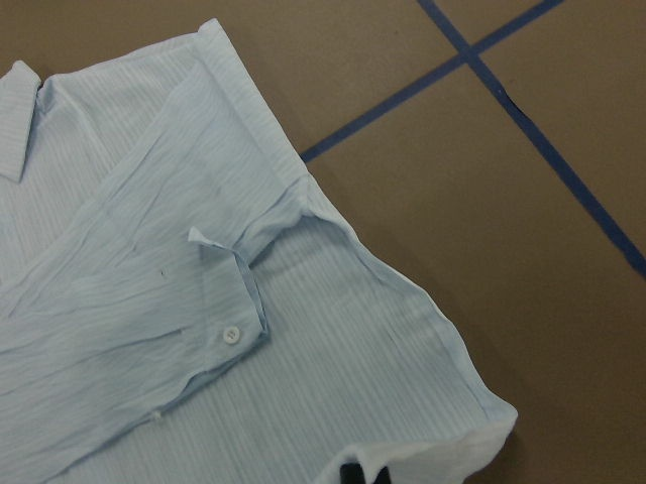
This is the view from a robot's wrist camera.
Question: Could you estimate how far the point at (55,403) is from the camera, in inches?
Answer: 14.2in

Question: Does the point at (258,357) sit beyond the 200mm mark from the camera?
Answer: yes

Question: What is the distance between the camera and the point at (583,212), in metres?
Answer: 0.309m

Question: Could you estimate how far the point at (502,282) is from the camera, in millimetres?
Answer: 310mm

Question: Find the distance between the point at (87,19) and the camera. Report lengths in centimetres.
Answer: 46.6cm

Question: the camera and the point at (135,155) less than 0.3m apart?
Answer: no

